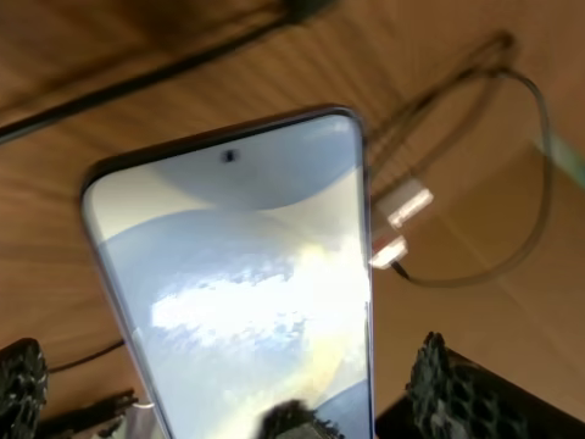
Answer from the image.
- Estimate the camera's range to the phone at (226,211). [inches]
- I'd say 3.9 in.
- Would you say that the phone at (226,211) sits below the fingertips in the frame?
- No.
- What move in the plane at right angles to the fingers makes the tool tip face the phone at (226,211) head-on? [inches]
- Shift it 0.1 in left and 1.2 in up.
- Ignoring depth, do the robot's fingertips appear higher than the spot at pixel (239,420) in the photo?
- Yes.
